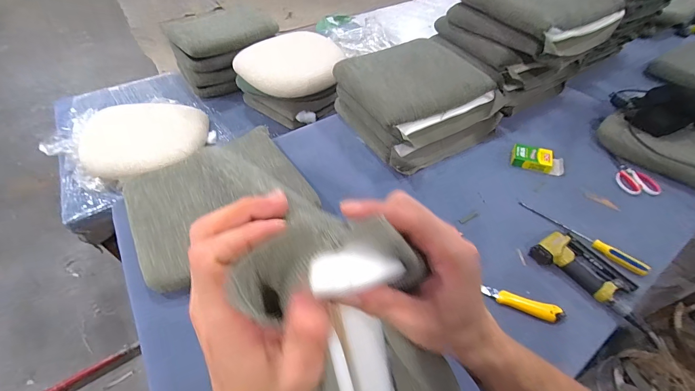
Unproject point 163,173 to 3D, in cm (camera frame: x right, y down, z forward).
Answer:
(-51.7, -6.3, 85.3)

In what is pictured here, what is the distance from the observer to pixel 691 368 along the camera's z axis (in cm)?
104.8

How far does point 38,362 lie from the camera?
1.27 meters

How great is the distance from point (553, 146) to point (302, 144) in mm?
893

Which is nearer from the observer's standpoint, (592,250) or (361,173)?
(592,250)

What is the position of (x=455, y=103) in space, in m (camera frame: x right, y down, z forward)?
(0.355, -0.303, 1.005)

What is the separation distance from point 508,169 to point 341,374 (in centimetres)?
97.7

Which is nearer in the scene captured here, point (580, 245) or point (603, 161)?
point (580, 245)

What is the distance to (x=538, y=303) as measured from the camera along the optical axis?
2.131 feet

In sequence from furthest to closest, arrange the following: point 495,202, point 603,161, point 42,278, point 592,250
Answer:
point 42,278 > point 603,161 > point 495,202 > point 592,250

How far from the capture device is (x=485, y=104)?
1051 mm

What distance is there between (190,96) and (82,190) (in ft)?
2.11

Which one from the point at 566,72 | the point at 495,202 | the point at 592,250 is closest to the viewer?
the point at 592,250

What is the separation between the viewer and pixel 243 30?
136.0cm

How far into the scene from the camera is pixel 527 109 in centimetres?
115.6

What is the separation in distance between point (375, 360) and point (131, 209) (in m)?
0.81

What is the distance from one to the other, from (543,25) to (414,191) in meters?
0.67

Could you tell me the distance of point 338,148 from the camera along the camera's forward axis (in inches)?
40.59

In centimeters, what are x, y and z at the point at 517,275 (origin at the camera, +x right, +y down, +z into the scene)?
(40.5, 19.0, 72.7)

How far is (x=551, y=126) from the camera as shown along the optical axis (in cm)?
111.4

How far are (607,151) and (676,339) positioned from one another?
761 mm

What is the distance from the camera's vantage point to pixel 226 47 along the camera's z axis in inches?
52.67

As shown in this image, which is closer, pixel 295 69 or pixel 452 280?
pixel 452 280
